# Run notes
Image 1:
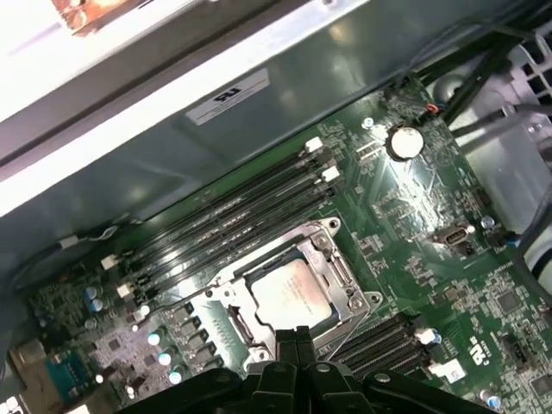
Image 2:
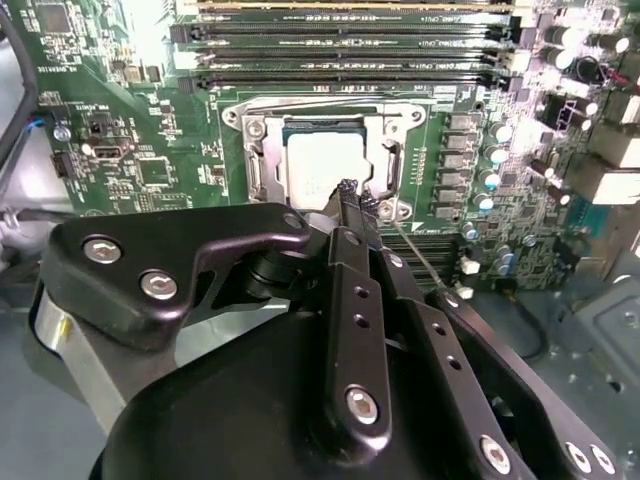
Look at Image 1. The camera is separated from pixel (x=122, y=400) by 0.229m.
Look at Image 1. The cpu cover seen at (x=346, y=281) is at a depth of 0.218m.
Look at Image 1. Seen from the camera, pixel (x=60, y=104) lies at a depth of 0.077m.
